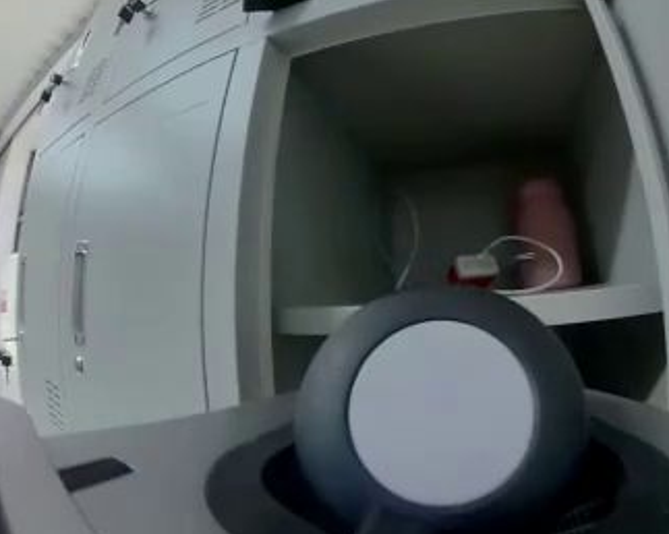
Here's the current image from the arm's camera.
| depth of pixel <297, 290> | 12 inches |
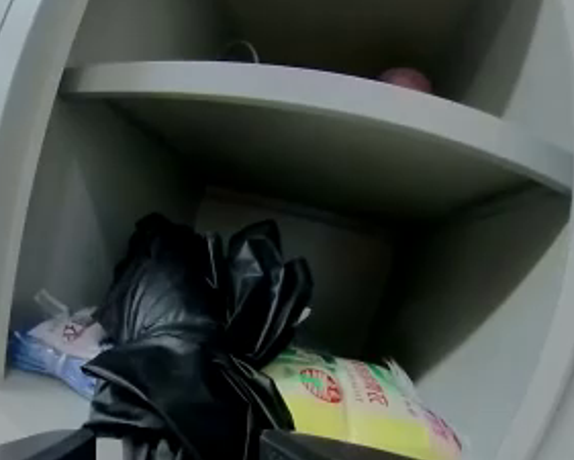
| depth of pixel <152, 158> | 12 inches |
